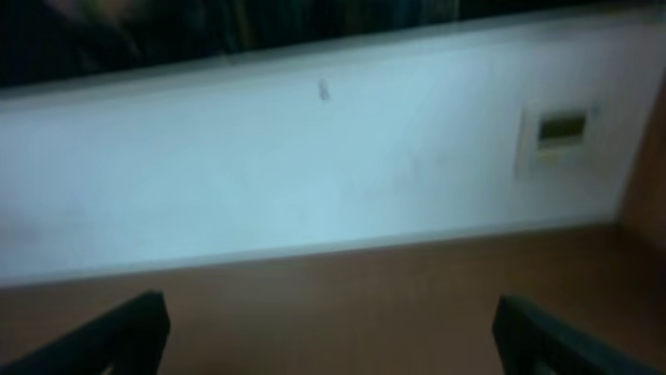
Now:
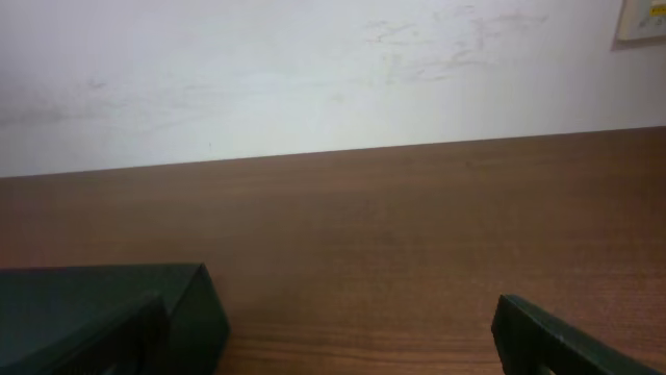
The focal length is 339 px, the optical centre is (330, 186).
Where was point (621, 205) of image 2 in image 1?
hidden
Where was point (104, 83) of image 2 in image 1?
[81, 210]
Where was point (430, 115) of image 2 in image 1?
[381, 223]
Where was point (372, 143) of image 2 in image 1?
[333, 246]
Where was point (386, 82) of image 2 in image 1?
[343, 201]
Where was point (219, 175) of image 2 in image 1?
[199, 288]
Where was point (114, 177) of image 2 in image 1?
[94, 292]
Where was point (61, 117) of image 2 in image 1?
[35, 238]
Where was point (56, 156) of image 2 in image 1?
[28, 272]
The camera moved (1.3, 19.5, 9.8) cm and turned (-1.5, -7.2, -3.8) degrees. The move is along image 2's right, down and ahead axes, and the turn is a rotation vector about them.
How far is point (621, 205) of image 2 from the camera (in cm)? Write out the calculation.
Same point in image 1: hidden, so can't triangulate
Depth by eye: about 38.4 cm
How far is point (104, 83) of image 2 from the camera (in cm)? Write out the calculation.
Same point in image 1: (81, 210)
Lens distortion: small
Without the rotation = (81, 210) rotated by (1.5, 7.2, 3.8) degrees = (141, 186)
Shift in y = 186 - 83 = 103 px
Pixels from centre = 186 - 186 = 0 px
Depth = (focal length * move down - pixels from centre * move ahead) / shift = (339 * 19.5 - 0 * 9.8) / 103 = (6610.5 - 0) / 103 = 6610.5 / 103 = 64.2 cm
